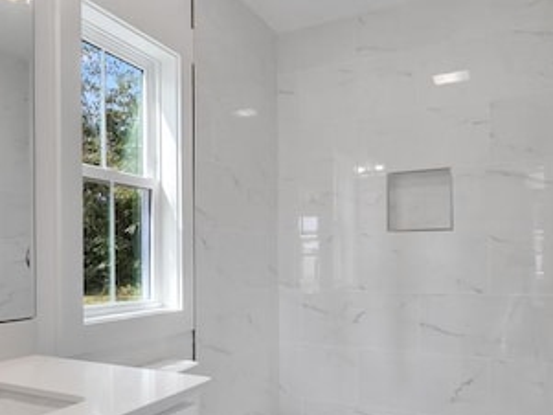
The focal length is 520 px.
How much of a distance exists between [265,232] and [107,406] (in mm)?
1944

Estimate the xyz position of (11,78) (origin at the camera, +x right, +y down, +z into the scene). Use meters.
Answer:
(-0.72, -0.35, 1.34)

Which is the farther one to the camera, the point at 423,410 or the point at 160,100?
the point at 423,410

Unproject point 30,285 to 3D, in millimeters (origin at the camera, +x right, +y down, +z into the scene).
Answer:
(-678, 213, 1324)

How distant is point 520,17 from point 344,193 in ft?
3.51

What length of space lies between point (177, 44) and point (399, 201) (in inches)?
53.3

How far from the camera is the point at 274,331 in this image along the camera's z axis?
281cm

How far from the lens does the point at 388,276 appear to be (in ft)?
8.88

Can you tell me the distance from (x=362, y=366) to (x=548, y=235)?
1.02 metres

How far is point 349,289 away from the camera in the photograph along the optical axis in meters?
2.76

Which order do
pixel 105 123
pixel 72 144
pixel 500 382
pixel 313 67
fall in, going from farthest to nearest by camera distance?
pixel 313 67 → pixel 500 382 → pixel 105 123 → pixel 72 144

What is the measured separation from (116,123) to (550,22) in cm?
194

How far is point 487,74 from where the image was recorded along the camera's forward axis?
2648 mm

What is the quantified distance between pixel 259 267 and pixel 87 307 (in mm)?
1170

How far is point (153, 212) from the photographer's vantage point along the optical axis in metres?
2.03

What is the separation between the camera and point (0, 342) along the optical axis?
4.03ft

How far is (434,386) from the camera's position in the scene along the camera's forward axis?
8.44 feet

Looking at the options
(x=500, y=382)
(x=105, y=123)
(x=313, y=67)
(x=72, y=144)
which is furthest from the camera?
(x=313, y=67)

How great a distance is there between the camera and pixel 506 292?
2520 mm

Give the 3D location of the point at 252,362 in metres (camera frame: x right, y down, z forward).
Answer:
(-0.13, 0.78, 2.53)

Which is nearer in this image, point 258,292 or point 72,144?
point 72,144

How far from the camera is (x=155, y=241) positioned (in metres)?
2.03

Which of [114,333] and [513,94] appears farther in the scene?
[513,94]
